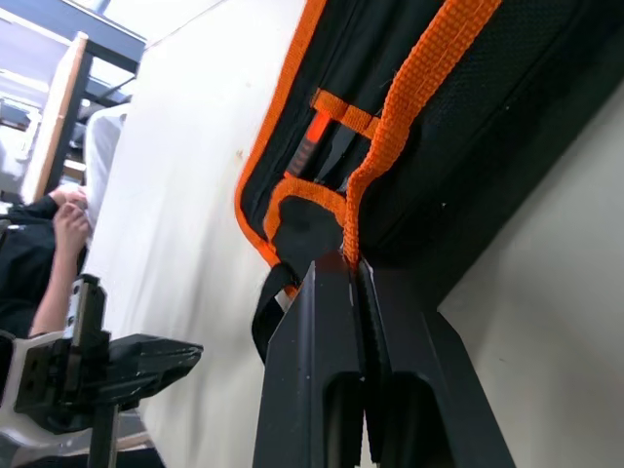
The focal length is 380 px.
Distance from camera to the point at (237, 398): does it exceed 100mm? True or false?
true
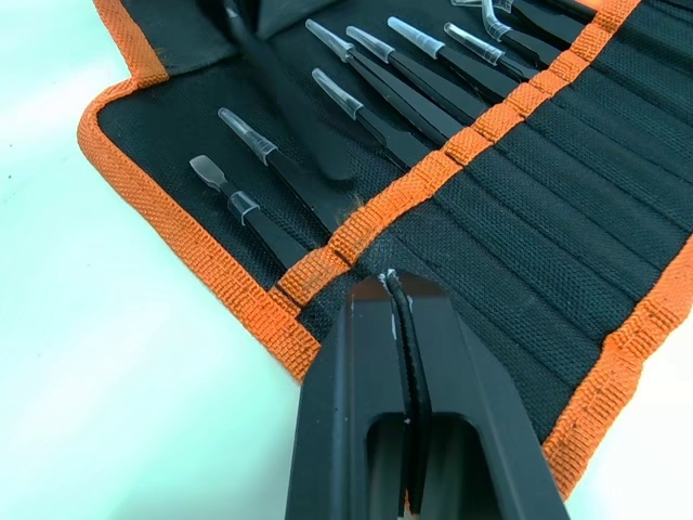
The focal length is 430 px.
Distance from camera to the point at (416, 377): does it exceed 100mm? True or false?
false
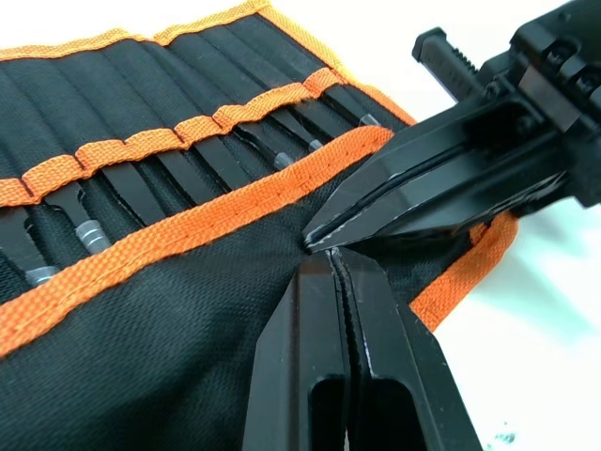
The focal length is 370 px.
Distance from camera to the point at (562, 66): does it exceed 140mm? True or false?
false
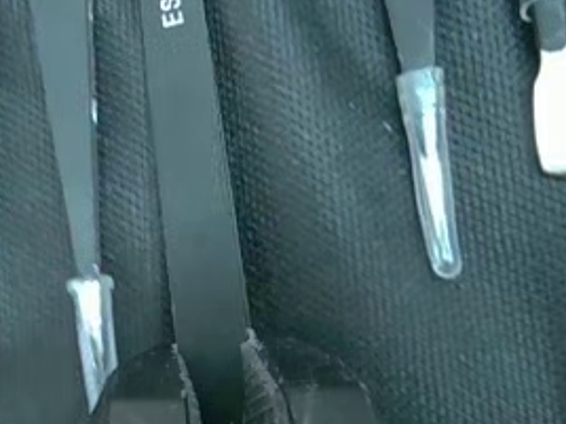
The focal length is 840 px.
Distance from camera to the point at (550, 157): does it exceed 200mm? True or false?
false
